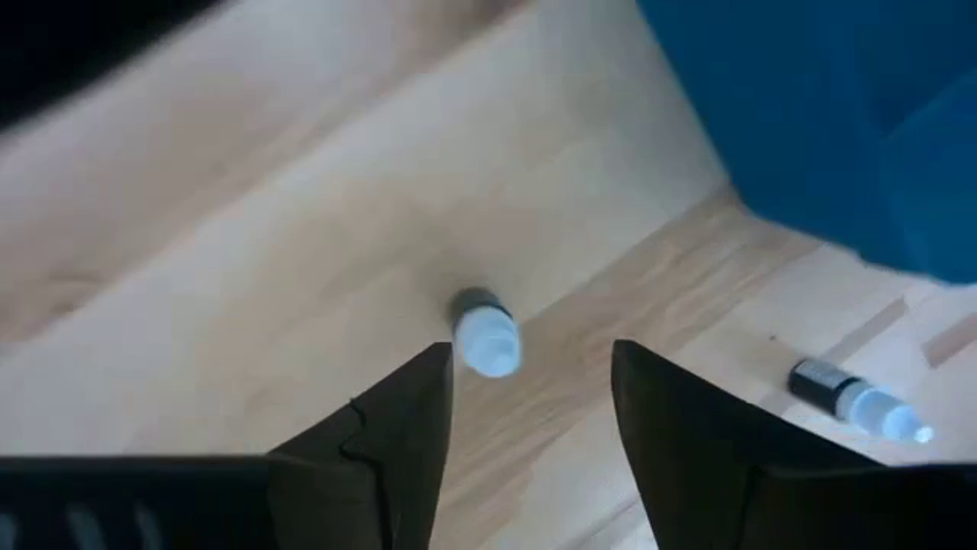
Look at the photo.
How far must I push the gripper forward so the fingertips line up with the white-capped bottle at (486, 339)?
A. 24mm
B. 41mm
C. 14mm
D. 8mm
A
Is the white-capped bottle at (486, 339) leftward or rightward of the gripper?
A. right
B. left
B
